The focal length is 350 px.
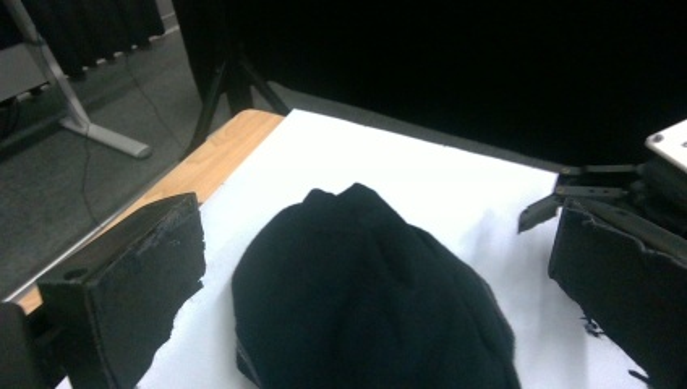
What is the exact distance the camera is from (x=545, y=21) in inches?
24.84

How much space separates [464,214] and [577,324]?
0.161 meters

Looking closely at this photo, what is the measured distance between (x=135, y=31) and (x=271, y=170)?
2.419 meters

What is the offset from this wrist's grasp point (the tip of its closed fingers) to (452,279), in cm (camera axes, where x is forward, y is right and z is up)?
(18.5, 8.4, -6.6)

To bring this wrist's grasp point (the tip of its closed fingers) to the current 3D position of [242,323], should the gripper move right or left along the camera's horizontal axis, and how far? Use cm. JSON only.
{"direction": "left", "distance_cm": 9.3}

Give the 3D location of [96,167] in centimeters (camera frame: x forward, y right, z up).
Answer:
(145.4, -102.5, 10.9)

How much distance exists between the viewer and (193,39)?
1.505 m

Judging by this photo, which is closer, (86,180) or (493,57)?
(493,57)

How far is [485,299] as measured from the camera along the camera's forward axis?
11.66 inches

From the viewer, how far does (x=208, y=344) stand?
0.310 m

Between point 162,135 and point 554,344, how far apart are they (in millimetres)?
1721

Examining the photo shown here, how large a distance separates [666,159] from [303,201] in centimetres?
29.8

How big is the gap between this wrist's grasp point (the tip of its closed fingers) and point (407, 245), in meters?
0.212

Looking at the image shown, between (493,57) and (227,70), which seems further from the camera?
(227,70)

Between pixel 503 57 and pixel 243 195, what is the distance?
587mm

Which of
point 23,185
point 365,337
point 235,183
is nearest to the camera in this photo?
point 365,337

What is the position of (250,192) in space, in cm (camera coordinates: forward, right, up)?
(45.2, -11.8, 0.2)

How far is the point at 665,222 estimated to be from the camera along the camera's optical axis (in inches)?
10.28

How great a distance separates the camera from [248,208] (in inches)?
16.99

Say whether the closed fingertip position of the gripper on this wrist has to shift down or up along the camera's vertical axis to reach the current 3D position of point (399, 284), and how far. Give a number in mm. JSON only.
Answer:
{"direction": "down", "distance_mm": 64}

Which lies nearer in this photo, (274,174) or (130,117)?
(274,174)

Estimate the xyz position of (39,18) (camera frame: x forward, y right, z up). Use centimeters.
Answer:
(177.8, -154.0, 89.3)

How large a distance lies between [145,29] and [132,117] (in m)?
0.983

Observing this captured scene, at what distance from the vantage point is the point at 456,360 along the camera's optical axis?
0.795 feet

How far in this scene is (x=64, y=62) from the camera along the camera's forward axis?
194.6cm

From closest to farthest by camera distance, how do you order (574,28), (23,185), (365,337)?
(365,337), (574,28), (23,185)

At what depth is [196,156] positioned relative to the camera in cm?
53.7
